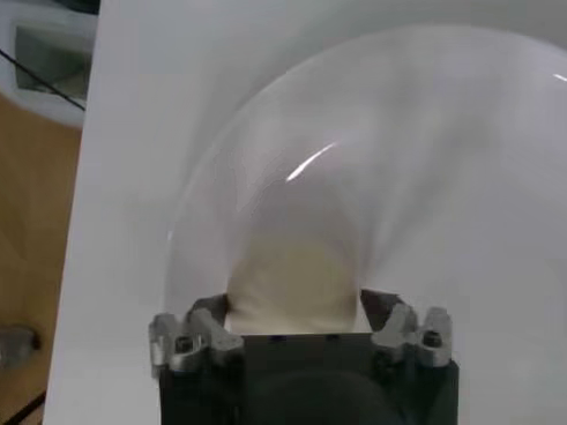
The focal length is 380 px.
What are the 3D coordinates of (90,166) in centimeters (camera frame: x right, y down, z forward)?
(-13.1, -3.1, 25.9)

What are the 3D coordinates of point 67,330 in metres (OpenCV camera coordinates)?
(-0.152, 0.083, 0.265)

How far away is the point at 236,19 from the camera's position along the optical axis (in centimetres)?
24.6

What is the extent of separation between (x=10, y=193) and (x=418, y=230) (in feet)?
3.89

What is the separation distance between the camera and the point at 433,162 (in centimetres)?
23.5

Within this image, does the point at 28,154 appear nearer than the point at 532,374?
No

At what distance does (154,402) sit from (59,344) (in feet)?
0.26

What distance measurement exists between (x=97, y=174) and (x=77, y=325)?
0.347ft

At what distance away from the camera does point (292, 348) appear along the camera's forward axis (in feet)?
0.52

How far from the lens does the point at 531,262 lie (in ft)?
0.77

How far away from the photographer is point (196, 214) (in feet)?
0.76

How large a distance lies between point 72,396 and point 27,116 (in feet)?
3.38

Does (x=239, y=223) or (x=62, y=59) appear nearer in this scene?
(x=239, y=223)

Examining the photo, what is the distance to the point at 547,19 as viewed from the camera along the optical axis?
0.23 meters

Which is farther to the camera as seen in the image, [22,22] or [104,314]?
[22,22]

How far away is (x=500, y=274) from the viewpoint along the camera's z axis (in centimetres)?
23.7

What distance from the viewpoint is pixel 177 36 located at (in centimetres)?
24.9

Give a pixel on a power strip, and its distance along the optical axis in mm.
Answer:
(37, 52), 818 mm
